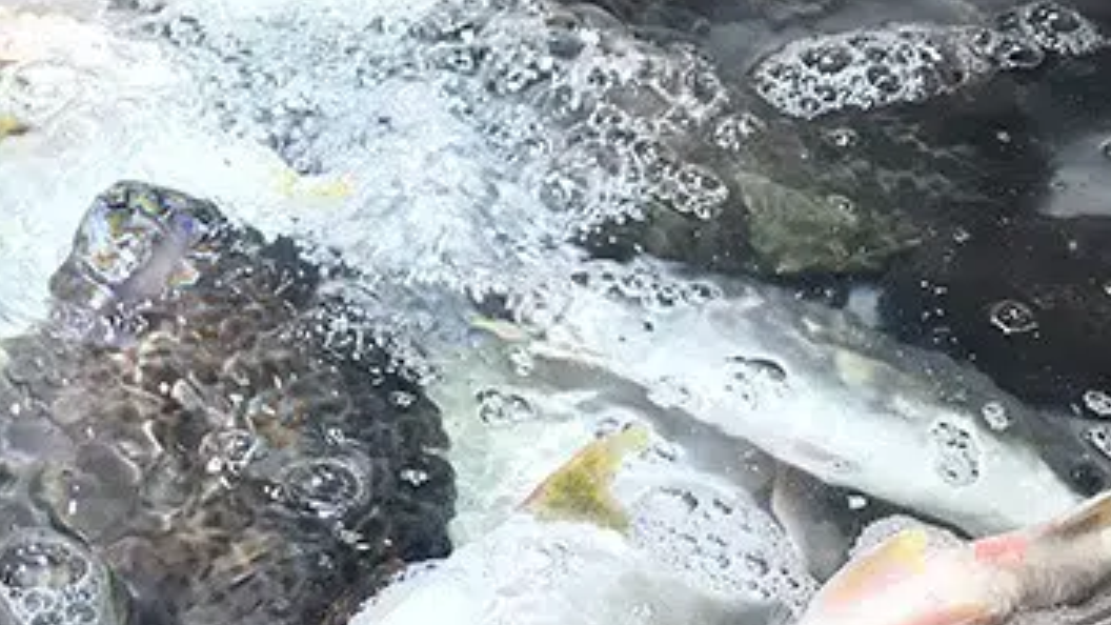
How far back from the lens is the point at <506, 424>? Use a full sentence. The distance from the camera to the point at <506, 424> is 112.9 cm.
Has the silver fish seen at <819, 392> got more than 300 cm of space between it and the camera? Return a boolean. False
What distance separates the silver fish seen at <819, 392> from the point at <506, 424>? Use a full sentence. distance from the silver fish seen at <819, 392> to the point at <506, 424> is roughly 11.2 cm
